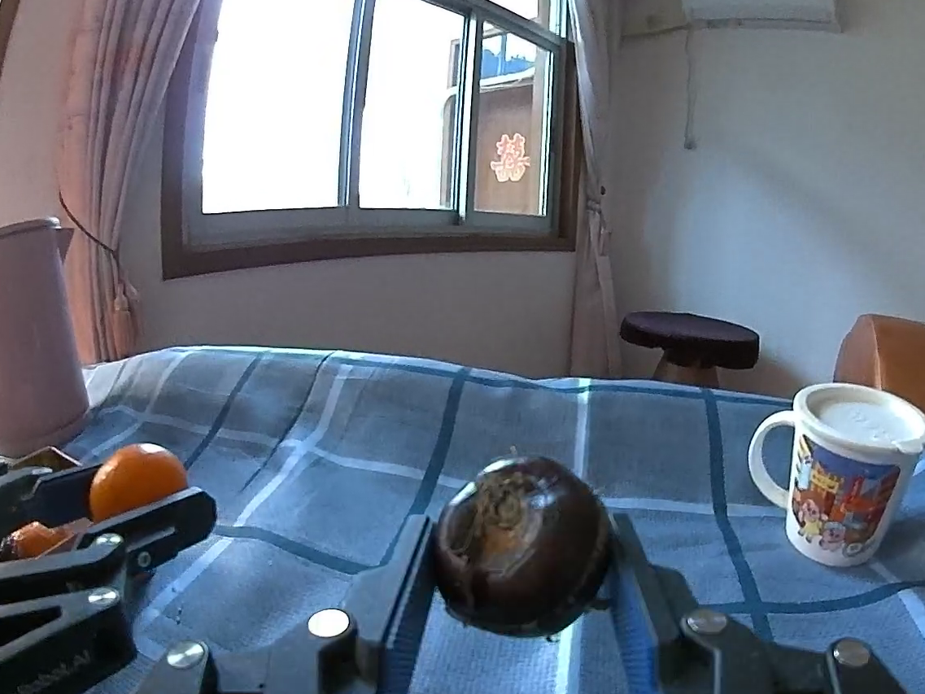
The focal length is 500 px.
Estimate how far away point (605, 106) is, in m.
2.08
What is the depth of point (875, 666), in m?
0.06
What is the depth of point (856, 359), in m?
1.21
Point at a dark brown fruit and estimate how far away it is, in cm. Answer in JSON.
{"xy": [522, 546], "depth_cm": 9.8}
